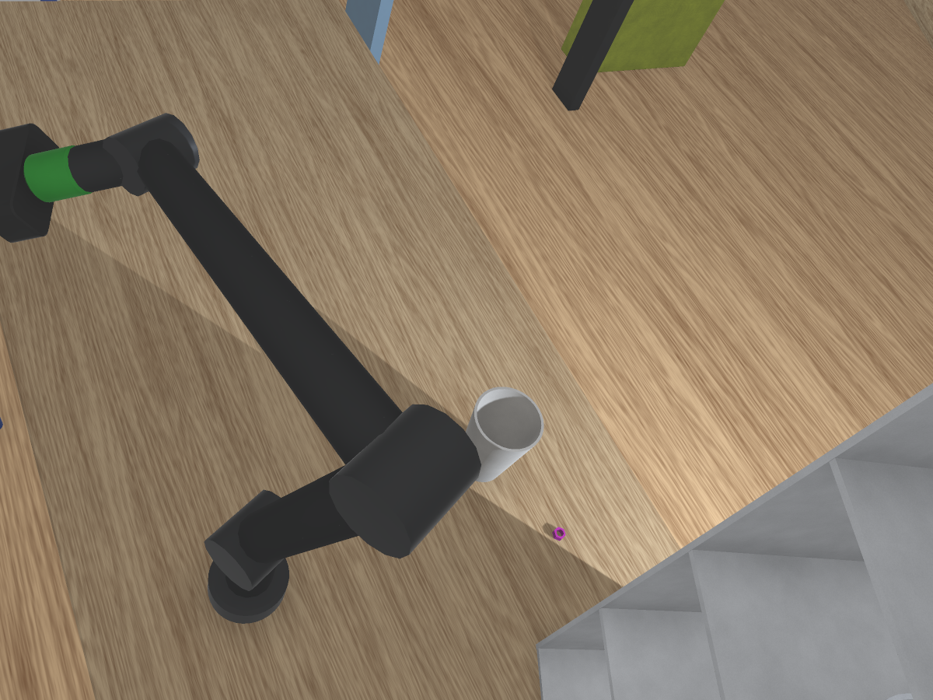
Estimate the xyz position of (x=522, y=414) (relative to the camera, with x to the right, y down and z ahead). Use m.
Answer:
(0.064, 0.074, 0.832)

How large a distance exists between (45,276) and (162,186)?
1.097 feet

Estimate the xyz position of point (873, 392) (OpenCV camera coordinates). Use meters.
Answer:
(1.284, 0.134, 2.316)

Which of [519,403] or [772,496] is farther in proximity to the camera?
[519,403]

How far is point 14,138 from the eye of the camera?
691 mm

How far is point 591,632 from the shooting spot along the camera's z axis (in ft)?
2.36

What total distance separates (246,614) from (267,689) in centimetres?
7.1

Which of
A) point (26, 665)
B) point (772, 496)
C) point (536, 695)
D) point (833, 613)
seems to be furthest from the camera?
point (26, 665)

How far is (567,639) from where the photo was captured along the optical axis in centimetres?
73.8

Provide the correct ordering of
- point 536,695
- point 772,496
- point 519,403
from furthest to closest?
point 519,403
point 536,695
point 772,496

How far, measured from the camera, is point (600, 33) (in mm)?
2460

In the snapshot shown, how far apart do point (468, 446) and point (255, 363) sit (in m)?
0.53

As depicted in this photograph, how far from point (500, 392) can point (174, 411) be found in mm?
356

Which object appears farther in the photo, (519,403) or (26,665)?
(26,665)

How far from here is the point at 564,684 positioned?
2.464ft

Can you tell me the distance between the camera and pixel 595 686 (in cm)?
76.0

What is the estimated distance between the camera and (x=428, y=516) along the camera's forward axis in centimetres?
37.3

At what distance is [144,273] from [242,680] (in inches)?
19.05

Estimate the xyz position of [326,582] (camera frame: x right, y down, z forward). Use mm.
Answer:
(-141, 236, 743)

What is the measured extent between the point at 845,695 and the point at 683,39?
295.6 cm

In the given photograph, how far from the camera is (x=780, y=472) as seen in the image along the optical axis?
2.02 meters

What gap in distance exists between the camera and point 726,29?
3.45 m
